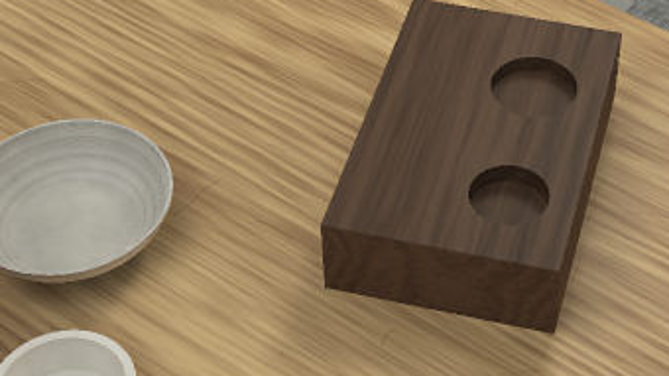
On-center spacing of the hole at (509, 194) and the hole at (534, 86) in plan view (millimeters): 87
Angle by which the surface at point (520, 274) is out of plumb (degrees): 1
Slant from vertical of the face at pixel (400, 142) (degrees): 90
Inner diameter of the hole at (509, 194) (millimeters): 44
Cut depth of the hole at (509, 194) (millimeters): 13
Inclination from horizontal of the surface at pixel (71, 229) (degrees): 0
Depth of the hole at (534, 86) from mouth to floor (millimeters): 11
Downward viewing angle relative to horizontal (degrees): 47
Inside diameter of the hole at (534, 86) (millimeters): 51
